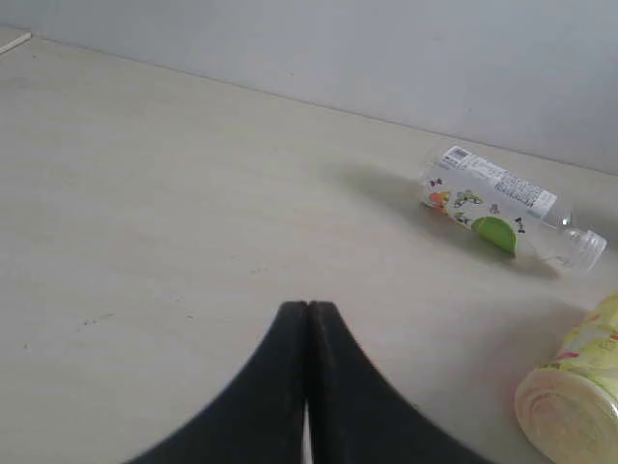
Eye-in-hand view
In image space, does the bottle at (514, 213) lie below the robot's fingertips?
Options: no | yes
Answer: no
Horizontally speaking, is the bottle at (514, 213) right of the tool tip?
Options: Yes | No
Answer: Yes
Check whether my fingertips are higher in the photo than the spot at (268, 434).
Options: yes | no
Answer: yes
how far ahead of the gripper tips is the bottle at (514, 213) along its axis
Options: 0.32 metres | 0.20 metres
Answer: 0.32 metres
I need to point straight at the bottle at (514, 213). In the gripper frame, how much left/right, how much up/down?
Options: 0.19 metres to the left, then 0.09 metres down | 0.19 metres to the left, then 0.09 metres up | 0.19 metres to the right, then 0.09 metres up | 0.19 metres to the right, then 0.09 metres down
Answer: 0.19 metres to the right, then 0.09 metres down
